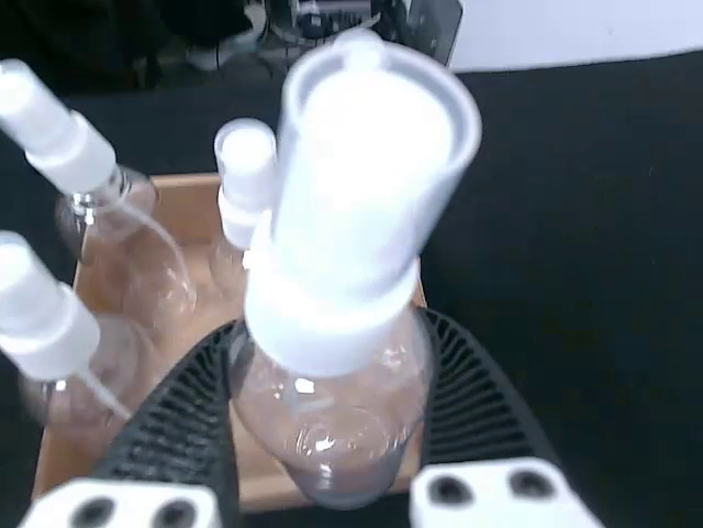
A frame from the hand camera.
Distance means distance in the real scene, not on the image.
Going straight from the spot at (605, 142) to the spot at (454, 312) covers 18 cm.
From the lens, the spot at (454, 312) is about 28 cm away.
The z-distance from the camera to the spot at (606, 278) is 30 cm.
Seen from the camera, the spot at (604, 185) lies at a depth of 33 cm.
